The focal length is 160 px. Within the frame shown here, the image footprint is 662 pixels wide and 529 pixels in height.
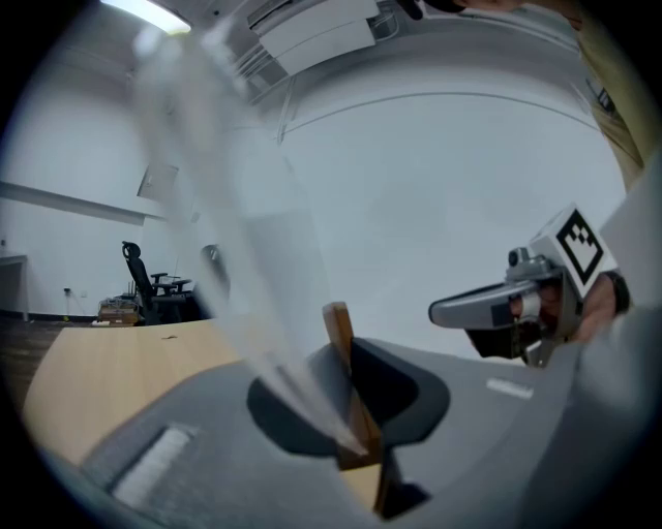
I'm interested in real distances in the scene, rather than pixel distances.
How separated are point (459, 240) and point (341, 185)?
22.56 inches

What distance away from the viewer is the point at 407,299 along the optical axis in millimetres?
552

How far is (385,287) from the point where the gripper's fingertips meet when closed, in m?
0.519

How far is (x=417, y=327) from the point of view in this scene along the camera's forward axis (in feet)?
1.716

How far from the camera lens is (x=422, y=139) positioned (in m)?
0.558

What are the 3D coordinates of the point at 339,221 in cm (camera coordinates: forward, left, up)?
(71.0, -1.7, 19.1)

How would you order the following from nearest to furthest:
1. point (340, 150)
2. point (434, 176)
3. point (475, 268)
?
point (475, 268) < point (434, 176) < point (340, 150)

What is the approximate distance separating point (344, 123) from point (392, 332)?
1144mm

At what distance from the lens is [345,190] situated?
2.332 ft

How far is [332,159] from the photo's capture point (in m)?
0.764

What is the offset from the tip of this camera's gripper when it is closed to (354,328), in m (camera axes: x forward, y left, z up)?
(0.518, -0.069, -0.224)

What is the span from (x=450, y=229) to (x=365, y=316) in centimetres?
47.4

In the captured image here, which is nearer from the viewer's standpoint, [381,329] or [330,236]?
[381,329]

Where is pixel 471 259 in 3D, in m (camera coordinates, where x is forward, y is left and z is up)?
(0.461, -0.487, 0.010)

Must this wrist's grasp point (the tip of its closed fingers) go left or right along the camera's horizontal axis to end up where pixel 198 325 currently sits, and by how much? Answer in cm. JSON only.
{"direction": "left", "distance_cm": 55.3}

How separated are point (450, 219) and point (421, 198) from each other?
14.0 cm

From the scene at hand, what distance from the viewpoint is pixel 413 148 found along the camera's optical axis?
0.577 meters

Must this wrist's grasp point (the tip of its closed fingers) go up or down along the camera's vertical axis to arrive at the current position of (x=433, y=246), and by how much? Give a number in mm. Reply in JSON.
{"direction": "up", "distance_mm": 114}

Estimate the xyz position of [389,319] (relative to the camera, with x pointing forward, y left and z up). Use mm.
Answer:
(571, -208, -224)

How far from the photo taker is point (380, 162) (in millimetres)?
644

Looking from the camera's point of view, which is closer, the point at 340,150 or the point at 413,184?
the point at 413,184

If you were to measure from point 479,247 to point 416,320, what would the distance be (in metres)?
0.360

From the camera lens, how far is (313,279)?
2.426 feet

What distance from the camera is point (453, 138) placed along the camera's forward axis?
0.492 m

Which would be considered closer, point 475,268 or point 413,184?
point 475,268

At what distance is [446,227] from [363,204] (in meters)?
0.355

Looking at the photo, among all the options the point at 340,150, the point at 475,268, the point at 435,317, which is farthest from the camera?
the point at 340,150
